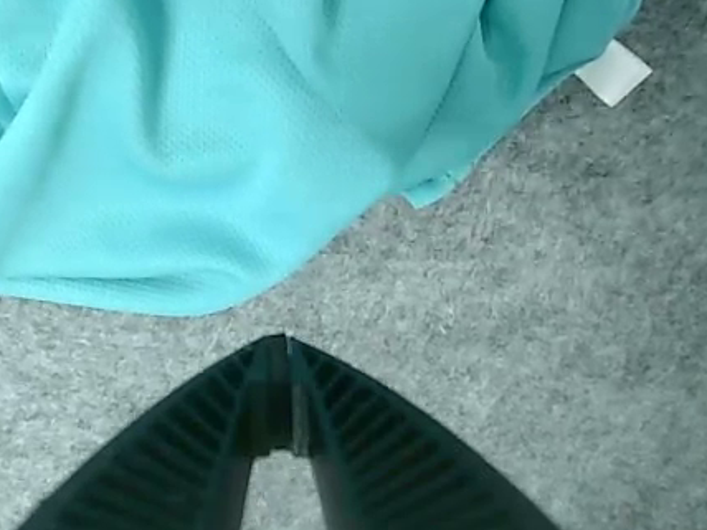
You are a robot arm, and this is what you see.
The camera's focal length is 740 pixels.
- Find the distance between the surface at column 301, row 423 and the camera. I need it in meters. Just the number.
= 0.121
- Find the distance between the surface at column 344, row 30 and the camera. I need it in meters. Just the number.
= 0.155
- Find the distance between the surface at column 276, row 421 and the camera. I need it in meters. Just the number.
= 0.123
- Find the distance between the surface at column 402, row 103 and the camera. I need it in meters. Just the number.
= 0.162
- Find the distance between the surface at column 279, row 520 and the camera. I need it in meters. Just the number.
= 0.243
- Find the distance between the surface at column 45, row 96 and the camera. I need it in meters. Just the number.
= 0.154
